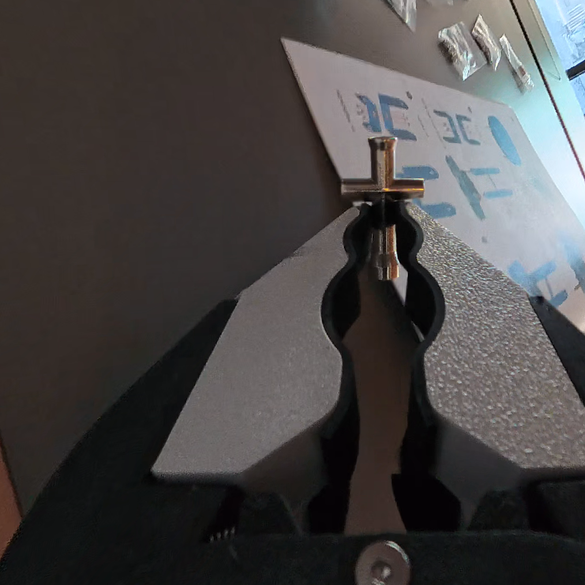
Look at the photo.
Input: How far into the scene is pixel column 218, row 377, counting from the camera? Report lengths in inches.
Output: about 3.3 inches
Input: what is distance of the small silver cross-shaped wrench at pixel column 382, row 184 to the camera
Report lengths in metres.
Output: about 0.138 metres
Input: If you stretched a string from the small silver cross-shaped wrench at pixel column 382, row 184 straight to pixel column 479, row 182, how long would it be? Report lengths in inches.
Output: about 6.7 inches
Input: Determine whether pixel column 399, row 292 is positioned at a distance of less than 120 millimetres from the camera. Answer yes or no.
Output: no
